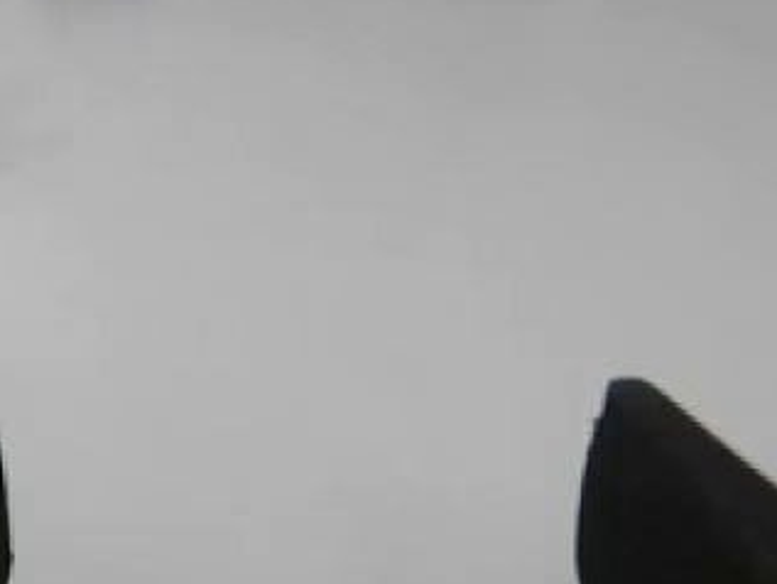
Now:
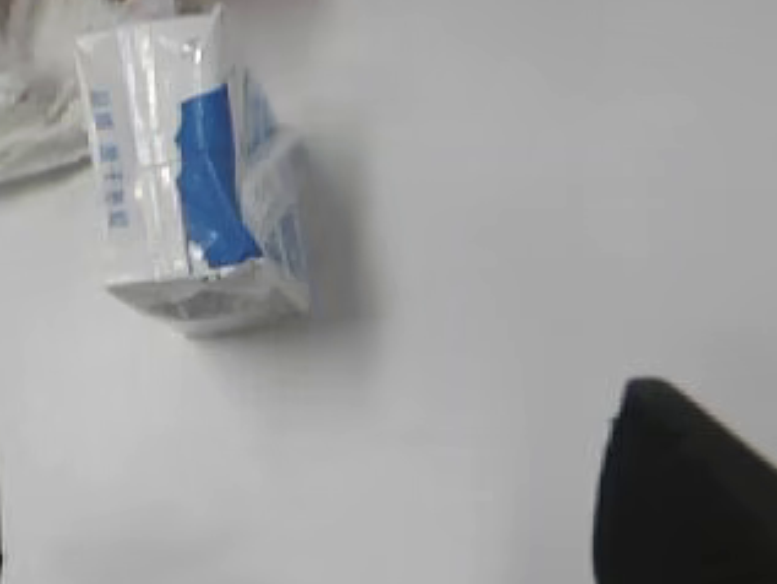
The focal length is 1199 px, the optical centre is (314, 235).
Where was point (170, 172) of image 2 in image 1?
out of view
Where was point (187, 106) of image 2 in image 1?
out of view
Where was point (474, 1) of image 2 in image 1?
out of view
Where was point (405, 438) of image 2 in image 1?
[186, 17]
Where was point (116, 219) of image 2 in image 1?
out of view
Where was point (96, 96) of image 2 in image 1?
out of view
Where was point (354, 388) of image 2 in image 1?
out of view
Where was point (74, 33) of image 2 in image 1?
out of view
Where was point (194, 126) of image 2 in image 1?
out of view
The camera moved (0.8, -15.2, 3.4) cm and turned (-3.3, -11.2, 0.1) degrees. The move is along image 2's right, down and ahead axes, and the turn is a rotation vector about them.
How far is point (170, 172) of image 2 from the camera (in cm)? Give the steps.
In image 1: out of view, so can't triangulate
Depth by eye: about 26.6 cm
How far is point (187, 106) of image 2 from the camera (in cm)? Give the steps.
In image 1: out of view, so can't triangulate
Depth by eye: about 26.6 cm
